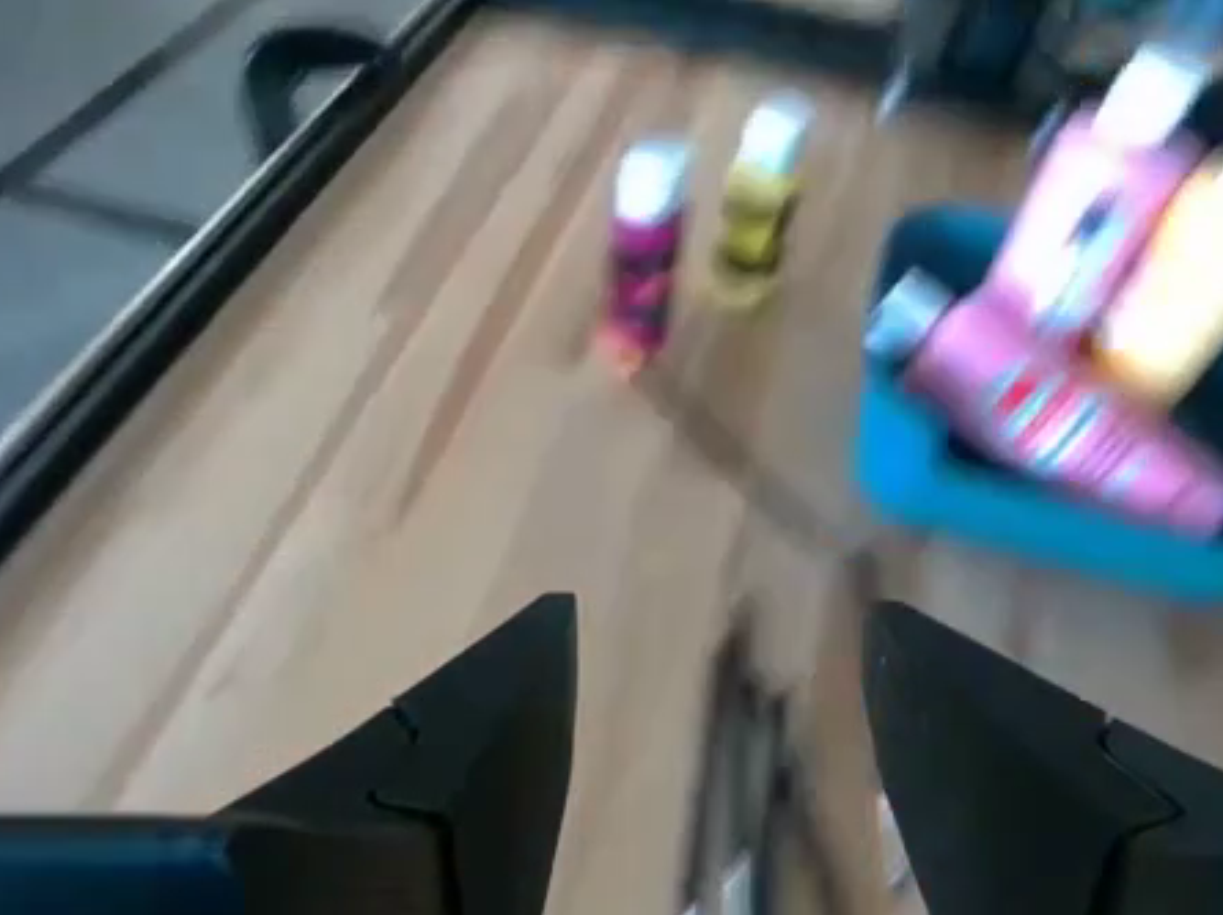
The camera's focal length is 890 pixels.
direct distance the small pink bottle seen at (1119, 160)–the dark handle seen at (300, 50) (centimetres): 45.4
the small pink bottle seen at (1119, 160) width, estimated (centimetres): 5.0
